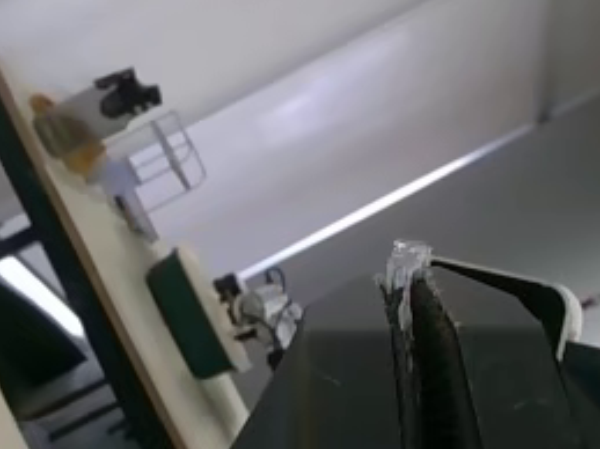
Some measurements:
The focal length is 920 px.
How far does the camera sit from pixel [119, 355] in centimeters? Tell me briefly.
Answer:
Roughly 121.5 cm.
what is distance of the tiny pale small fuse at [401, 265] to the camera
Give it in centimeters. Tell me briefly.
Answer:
Somewhere near 10.1 cm.
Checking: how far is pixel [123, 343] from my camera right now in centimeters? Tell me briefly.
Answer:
121.6 cm or so.
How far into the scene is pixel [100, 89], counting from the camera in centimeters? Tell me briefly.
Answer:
I'd say 132.9 cm.
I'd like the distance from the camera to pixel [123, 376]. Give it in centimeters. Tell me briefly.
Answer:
Looks like 121.2 cm.
